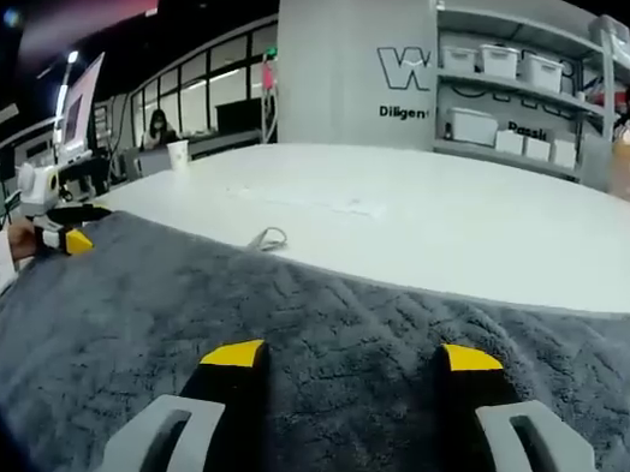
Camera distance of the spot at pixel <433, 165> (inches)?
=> I'd estimate 22.2 inches.
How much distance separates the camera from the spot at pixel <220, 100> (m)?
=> Close to 3.708 meters.
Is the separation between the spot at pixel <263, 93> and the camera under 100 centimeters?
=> no
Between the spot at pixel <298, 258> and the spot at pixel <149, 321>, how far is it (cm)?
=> Straight line: 13.2 centimeters.
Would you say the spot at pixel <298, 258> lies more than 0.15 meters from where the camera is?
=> yes
